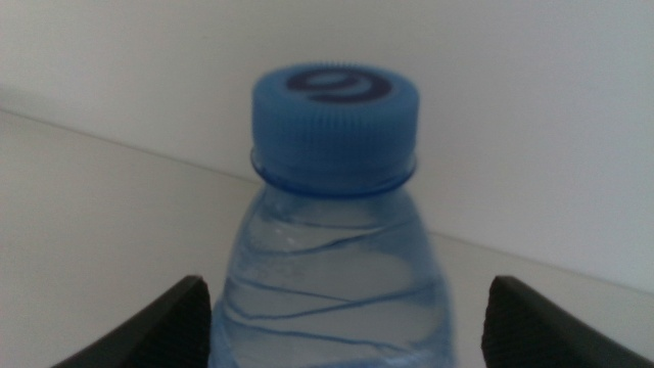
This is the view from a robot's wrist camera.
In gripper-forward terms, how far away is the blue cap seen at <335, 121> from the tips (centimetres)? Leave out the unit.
22.2

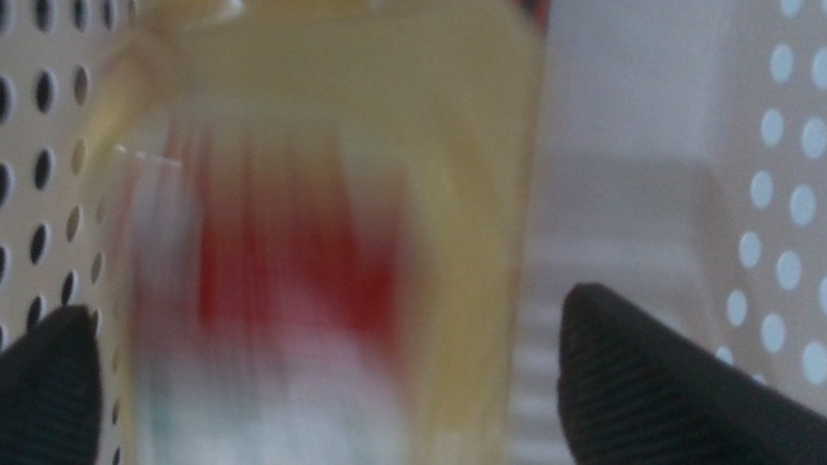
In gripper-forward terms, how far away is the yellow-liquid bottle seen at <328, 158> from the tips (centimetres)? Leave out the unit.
10.0

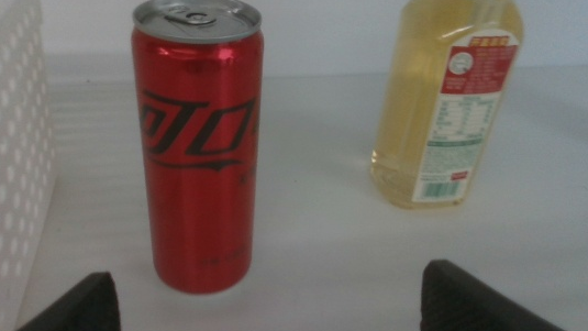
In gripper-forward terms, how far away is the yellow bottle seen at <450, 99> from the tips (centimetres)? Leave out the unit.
18.4

